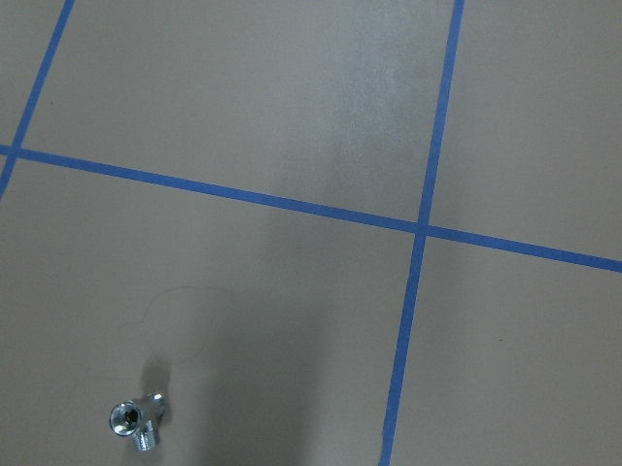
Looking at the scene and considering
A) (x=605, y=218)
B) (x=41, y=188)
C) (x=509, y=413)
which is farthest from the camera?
(x=41, y=188)

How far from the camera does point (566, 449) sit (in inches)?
14.52

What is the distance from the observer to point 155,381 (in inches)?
15.44

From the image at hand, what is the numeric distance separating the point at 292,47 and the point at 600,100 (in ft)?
1.00

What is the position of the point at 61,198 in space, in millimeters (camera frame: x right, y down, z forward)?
(-239, -32, 429)

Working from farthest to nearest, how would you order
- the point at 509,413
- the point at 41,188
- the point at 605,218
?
the point at 41,188 > the point at 605,218 > the point at 509,413

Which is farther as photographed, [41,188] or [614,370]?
[41,188]

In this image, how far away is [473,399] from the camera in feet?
1.25

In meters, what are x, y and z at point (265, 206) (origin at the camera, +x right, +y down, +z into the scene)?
(-0.043, -0.024, 0.420)

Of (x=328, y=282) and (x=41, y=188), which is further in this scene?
(x=41, y=188)

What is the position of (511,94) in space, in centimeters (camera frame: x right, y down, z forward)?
(19.4, -13.3, 43.4)

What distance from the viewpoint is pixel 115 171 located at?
1.420 ft

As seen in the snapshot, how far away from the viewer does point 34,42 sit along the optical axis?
46.5 centimetres

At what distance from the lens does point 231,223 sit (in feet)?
1.37

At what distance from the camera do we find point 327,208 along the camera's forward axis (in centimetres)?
41.7

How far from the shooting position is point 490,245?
1.327 ft

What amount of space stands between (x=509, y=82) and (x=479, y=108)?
0.136 feet

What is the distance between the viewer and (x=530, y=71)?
1.436 feet

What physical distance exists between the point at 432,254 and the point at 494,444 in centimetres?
16.5

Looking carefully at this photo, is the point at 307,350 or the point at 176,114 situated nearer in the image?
the point at 307,350

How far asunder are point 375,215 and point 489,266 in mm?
111

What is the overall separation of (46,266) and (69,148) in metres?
0.12

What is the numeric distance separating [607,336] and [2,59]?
2.103ft
